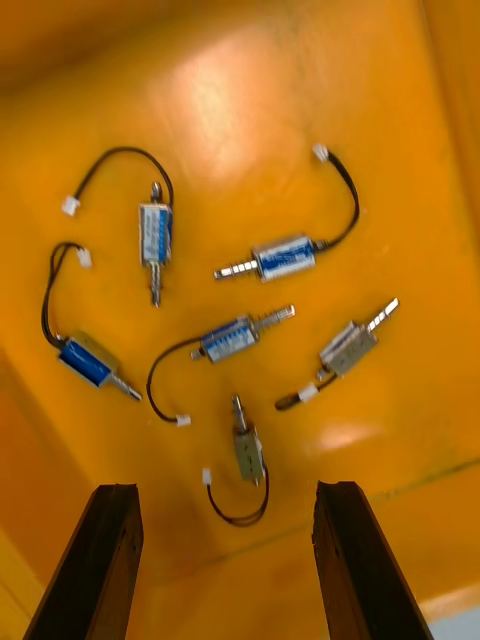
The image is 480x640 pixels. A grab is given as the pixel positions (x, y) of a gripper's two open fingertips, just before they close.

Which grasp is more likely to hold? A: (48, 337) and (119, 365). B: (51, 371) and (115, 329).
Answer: B

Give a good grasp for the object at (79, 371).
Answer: [[56, 371], [113, 330]]

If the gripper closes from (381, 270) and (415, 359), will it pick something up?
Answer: No

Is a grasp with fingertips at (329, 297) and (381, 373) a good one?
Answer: Yes

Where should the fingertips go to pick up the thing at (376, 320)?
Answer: [[341, 310], [379, 352]]

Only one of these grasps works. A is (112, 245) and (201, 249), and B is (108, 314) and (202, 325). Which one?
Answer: A

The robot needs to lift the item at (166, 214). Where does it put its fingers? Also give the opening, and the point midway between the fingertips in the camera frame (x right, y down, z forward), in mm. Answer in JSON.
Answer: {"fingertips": [[121, 253], [192, 258]], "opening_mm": 37, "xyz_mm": [-38, -28, 205]}

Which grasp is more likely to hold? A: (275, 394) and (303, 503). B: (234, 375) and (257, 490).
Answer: B

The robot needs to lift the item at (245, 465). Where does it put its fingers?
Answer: [[215, 440], [277, 432]]

